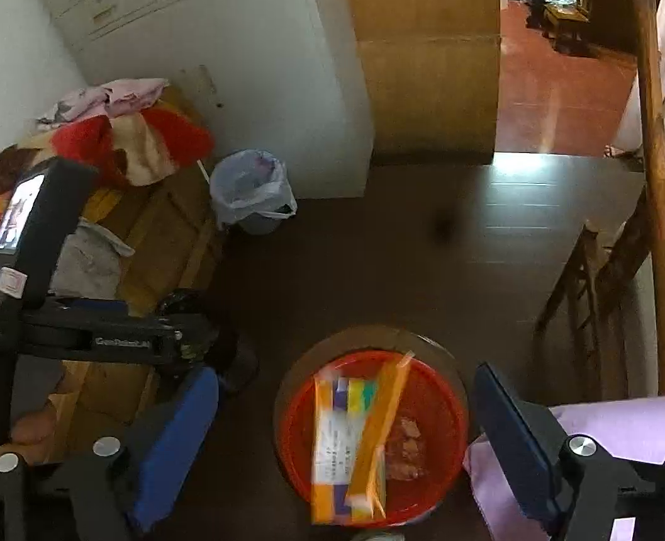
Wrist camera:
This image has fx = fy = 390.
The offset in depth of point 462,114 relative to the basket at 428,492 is 1.02m.
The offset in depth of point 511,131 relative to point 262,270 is 0.42m.
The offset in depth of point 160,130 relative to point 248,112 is -0.25m.
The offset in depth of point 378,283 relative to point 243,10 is 0.37m.
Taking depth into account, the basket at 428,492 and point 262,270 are 1.01m apart.
